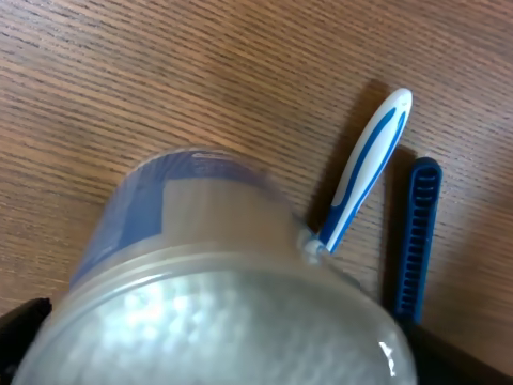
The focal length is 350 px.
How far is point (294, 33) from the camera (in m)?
0.121
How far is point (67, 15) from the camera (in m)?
0.112
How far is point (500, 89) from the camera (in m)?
0.135
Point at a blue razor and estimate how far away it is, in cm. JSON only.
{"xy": [417, 235], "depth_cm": 14.6}
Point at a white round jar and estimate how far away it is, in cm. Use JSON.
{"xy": [217, 279], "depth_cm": 6.0}
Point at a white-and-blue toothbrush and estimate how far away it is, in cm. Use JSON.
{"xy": [366, 160], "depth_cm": 13.1}
